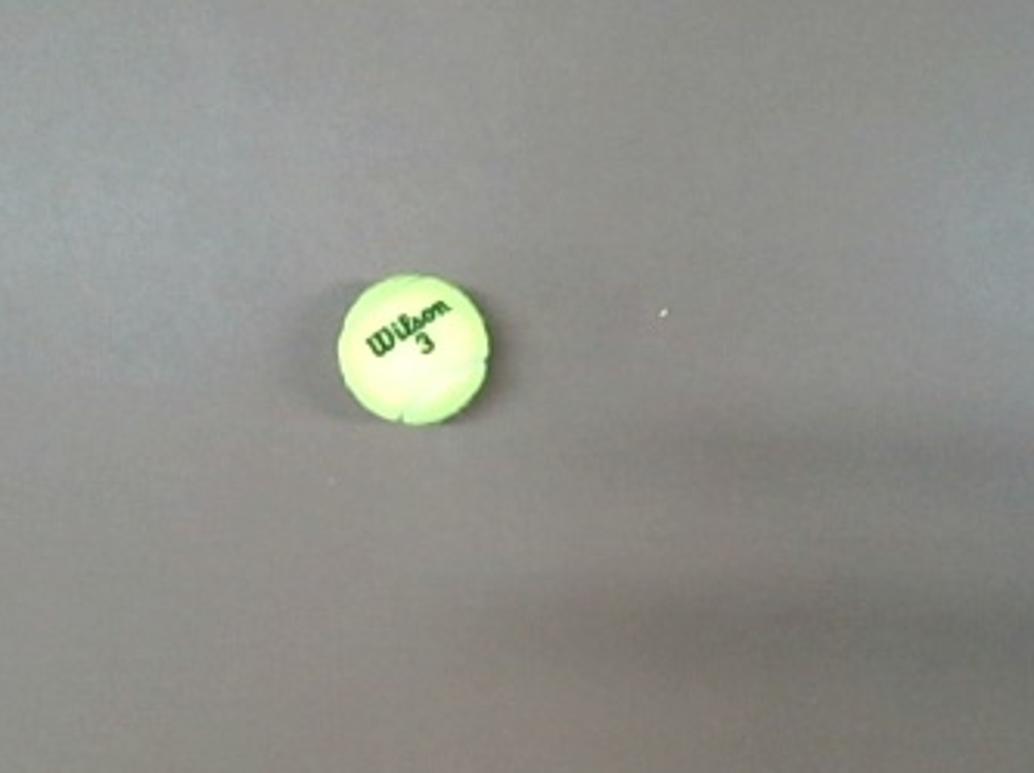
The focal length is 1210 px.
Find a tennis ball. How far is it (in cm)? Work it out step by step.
Position in the image: (411, 346)
Edge pixels: (341, 335), (487, 365)
Apparent size = sqrt((487 - 341)^2 + (365 - 335)^2) = 149 px
Physical size: about 6.7 cm
Depth = focal length * physical size / apparent size = 1210 * 6.7 / 149 = 54.4 cm
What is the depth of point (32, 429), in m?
0.60
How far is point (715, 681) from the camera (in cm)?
61.8
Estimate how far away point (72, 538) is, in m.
0.60
